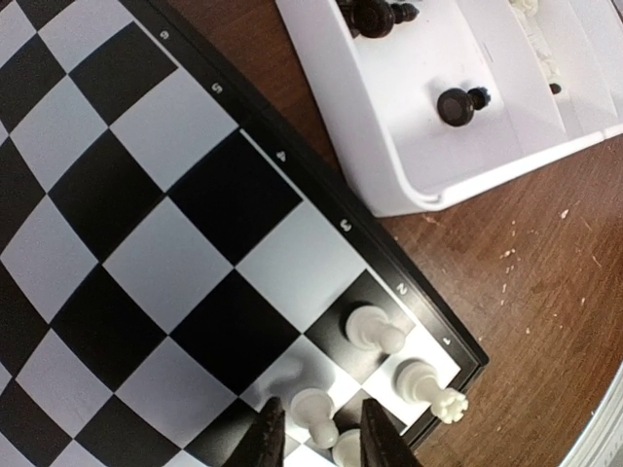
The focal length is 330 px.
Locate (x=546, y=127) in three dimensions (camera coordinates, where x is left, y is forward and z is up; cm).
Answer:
(-11.0, 12.7, 5.6)

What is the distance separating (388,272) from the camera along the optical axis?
0.377ft

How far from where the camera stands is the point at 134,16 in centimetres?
8.9

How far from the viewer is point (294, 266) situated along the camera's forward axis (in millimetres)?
106

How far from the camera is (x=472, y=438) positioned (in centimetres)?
14.8

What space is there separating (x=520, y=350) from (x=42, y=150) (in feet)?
0.791

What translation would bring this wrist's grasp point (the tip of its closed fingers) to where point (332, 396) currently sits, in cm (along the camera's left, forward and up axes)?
(-0.3, 1.7, -0.3)

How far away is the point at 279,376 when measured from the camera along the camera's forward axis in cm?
10.5

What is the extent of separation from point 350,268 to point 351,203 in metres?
0.022

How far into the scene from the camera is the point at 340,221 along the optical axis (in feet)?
0.362

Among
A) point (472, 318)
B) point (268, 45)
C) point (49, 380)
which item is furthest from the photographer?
point (472, 318)

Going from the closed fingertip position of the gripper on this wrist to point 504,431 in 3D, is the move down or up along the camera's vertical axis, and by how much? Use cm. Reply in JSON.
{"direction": "down", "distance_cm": 6.2}

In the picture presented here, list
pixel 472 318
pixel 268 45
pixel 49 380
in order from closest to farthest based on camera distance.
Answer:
pixel 49 380 → pixel 268 45 → pixel 472 318

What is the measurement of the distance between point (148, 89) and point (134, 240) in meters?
0.052

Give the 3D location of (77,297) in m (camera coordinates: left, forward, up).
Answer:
(0.080, 0.087, -0.018)

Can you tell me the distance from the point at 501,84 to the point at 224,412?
197 millimetres

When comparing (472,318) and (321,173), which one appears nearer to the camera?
(321,173)

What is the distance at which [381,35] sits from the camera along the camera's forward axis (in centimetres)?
11.9

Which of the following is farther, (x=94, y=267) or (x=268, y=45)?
(x=268, y=45)

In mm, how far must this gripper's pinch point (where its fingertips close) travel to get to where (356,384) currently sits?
23

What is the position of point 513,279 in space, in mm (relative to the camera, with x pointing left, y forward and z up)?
(-102, 152, -19)

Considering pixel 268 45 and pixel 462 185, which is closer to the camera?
pixel 462 185

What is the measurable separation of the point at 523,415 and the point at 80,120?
10.58 inches

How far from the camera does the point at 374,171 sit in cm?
9.9

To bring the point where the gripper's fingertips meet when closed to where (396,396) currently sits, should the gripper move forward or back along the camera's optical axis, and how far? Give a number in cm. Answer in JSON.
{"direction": "forward", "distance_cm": 2.4}

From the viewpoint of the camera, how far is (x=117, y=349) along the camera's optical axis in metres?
0.090

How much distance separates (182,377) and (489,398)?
0.154 meters
